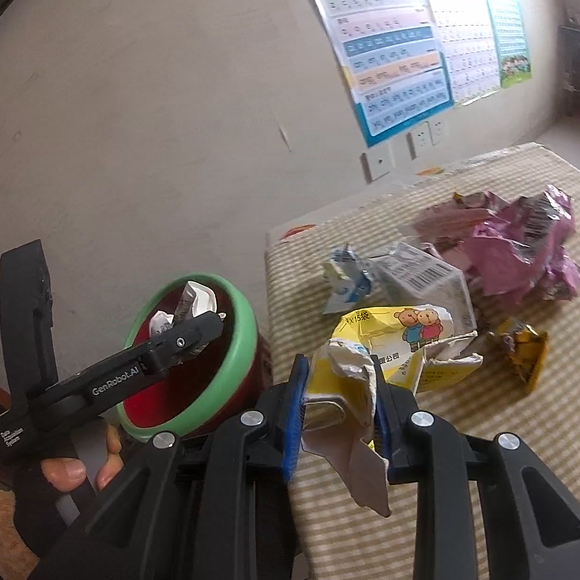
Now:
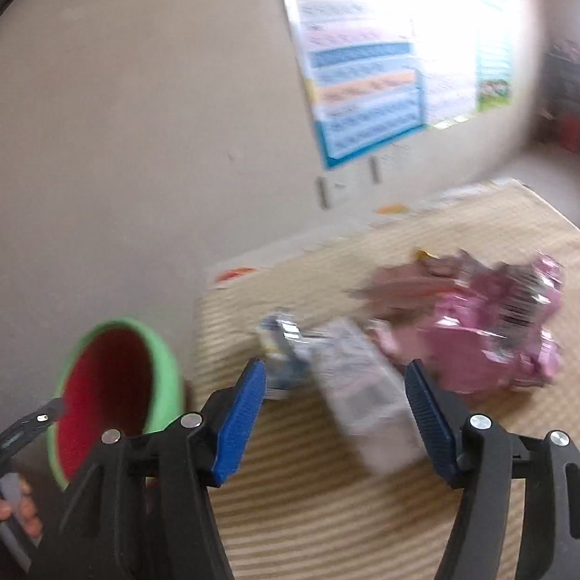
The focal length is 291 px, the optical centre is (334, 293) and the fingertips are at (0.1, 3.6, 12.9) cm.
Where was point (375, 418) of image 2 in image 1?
[434, 284]
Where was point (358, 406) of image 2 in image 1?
[420, 282]
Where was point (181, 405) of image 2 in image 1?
[258, 337]
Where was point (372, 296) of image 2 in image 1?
[420, 230]
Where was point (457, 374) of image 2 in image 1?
[493, 277]
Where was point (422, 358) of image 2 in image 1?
[465, 268]
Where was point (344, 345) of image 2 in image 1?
[403, 254]
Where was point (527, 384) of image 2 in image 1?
[554, 292]
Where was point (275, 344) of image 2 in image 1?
[342, 270]
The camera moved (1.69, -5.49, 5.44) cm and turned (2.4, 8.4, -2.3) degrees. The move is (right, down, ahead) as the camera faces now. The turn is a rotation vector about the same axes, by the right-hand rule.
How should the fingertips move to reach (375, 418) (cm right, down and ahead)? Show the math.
In image 1: (434, 284)
Lens distortion: too large to triangulate
Estimated depth ≈ 12.9 cm
Right of the camera ≈ 2.0 cm
Down from the camera ≈ 6.0 cm
From the fingertips = (right, down, depth) - fingertips = (2.0, 6.0, 12.9) - (0.1, 3.6, 12.9) = (1.9, 2.4, 0.0) cm
If I closed now, would that point be between the fingertips? no
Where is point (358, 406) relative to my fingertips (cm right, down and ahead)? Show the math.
In image 1: (420, 282)
Lens distortion: small
Corrected for the turn = (420, 282) rotated by (-2.4, -8.4, 2.3) degrees = (375, 297)
Disparity in y = 297 - 406 = -109 px
Pixels from centre = 297 - 293 = 4 px
Depth = (focal length · move down - pixels from centre · move ahead) / disparity = (291 · (-5.49) - 4 · 5.44) / (-109) = (-1597.59 - 21.76) / (-109) = -1619.35 / (-109) = 14.9 cm
Right of the camera ≈ 1.3 cm
Down from the camera ≈ 6.1 cm
From the fingertips = (right, down, depth) - fingertips = (1.3, 6.1, 14.9) - (0.1, 3.6, 12.9) = (1.2, 2.5, 2.0) cm
If I closed now, would that point be between the fingertips? no
